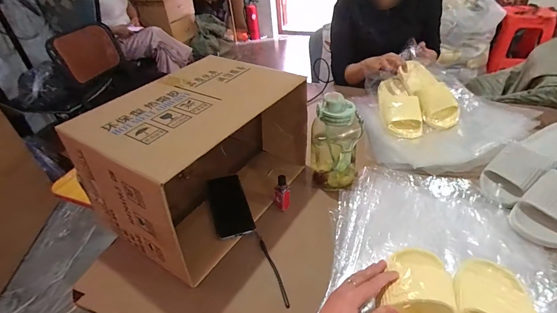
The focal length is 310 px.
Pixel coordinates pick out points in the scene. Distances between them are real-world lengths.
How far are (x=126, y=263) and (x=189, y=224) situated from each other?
134 millimetres

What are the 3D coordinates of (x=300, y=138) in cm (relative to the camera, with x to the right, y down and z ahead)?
(5.2, -4.2, 74.6)

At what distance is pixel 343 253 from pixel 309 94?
0.70 meters

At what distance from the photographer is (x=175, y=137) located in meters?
0.53

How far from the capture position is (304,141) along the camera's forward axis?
754 millimetres

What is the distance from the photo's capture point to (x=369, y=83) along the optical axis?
1047mm

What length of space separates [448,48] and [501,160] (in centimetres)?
195.6

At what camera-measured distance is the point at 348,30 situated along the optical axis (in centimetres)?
118.1

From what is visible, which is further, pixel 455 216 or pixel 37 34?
pixel 37 34

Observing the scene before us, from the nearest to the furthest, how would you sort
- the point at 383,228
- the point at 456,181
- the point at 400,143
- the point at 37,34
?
the point at 383,228 < the point at 456,181 < the point at 400,143 < the point at 37,34

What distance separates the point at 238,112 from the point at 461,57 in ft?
7.51

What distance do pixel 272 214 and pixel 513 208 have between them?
470 millimetres

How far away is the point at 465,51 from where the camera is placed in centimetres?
227.8

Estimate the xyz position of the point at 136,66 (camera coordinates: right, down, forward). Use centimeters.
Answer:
(-96.3, -61.3, 214.1)

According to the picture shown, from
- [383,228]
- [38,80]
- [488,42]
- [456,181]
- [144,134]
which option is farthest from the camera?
[488,42]

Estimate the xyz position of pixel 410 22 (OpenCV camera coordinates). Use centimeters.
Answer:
(46.5, -47.3, 110.9)

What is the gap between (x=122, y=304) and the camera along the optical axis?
575 millimetres

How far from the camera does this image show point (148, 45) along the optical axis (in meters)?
2.17

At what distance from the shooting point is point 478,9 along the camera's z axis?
6.591 ft

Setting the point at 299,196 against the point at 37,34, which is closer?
the point at 299,196

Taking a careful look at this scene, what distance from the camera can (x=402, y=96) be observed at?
91.7cm

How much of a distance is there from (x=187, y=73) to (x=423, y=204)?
566 mm

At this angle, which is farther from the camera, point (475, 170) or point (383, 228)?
point (475, 170)
